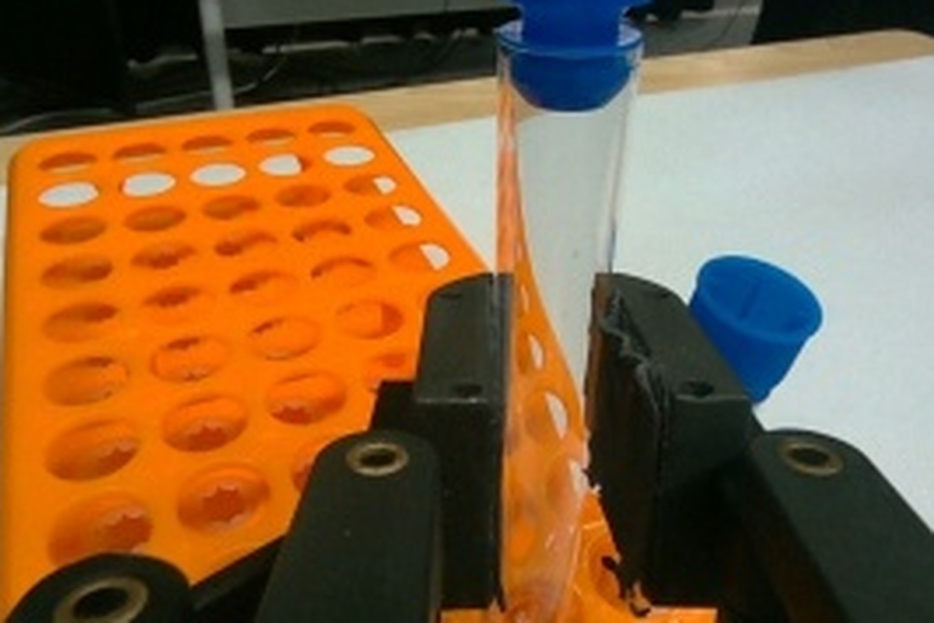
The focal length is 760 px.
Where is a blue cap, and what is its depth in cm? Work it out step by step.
Location: (757, 309)
Opposite edges: (722, 260), (792, 360)
Size in the image = sqrt((792 - 722)**2 + (360 - 260)**2) = 122 px
Real size ~ 1.6 cm
Depth = focal length * real size / size in the image = 760 * 1.6 / 122 = 10.0 cm
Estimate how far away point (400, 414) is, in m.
0.085
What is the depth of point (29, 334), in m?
0.184
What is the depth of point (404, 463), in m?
0.071
